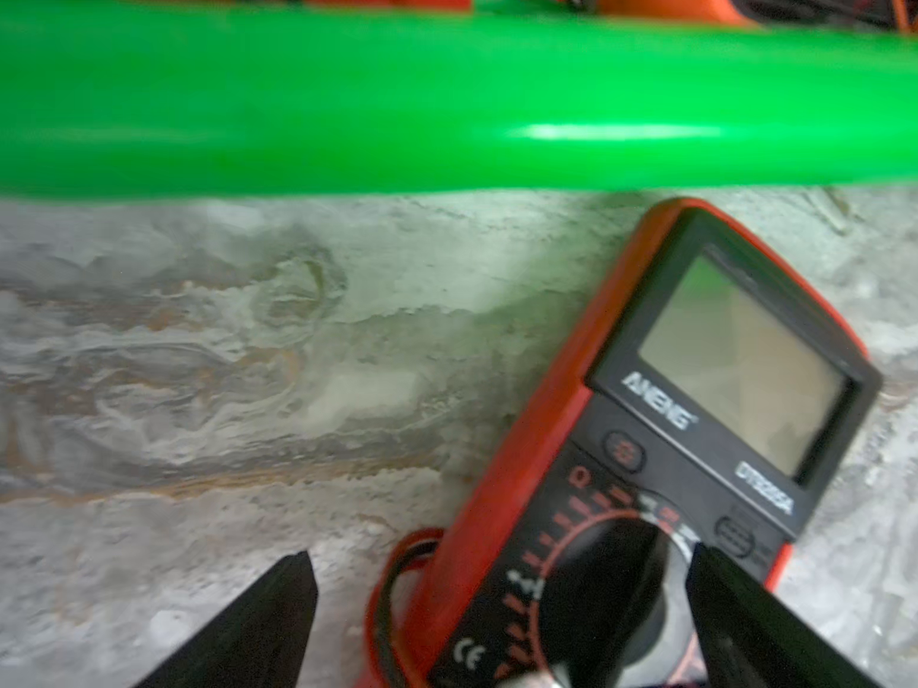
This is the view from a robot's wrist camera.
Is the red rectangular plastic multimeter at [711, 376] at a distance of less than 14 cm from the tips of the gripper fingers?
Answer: yes
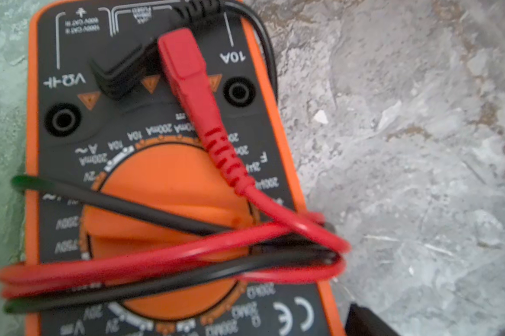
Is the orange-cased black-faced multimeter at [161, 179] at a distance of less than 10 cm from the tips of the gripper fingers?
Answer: yes
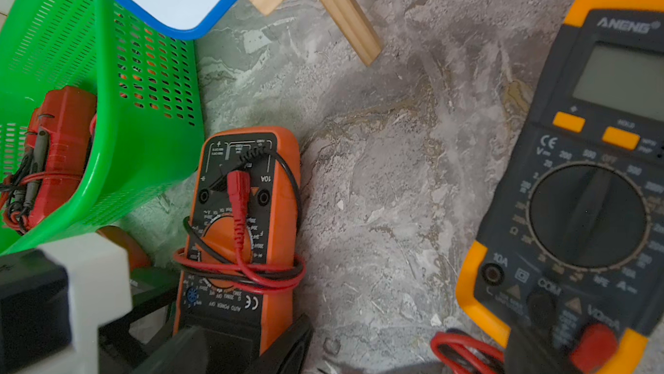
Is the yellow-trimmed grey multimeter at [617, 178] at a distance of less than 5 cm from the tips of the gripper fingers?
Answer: no
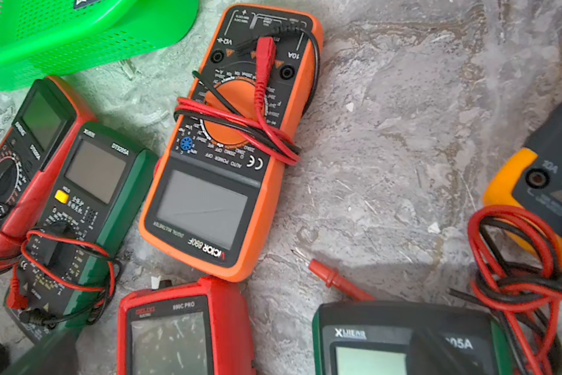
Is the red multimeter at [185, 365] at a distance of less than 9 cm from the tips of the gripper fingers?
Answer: no
